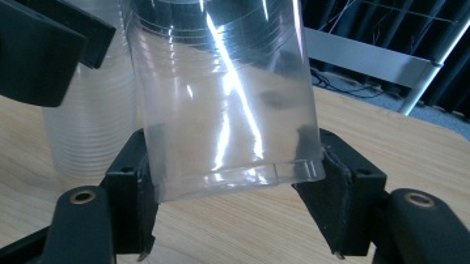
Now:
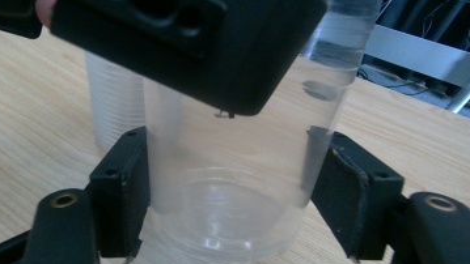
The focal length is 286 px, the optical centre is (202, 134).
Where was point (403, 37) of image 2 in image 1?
[357, 45]
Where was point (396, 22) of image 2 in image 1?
[349, 32]
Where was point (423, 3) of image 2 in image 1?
[371, 14]
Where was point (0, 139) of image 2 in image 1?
out of view
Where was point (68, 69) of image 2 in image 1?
hidden
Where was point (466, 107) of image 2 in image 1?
[418, 106]
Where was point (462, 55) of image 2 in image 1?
[409, 59]
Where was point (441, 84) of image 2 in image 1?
[395, 86]
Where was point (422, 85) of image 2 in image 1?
[378, 88]
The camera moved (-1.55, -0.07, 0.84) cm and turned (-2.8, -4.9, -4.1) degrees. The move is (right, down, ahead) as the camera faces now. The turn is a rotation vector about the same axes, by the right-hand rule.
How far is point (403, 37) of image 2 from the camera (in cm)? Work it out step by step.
Match in image 1: (357, 45)
Lens distortion: small
Corrected for the turn = (357, 45) rotated by (2.8, 4.9, 4.1) degrees = (400, 37)
Disparity in x = 400 − 403 = -3 px, too small to triangulate
Estimated depth ≈ 136.0 cm
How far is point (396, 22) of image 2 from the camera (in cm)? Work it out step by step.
Match in image 1: (349, 32)
Lens distortion: small
Corrected for the turn = (349, 32) rotated by (2.8, 4.9, 4.1) degrees = (393, 23)
Disparity in x = 393 − 396 = -3 px, too small to triangulate
Estimated depth ≈ 160.7 cm
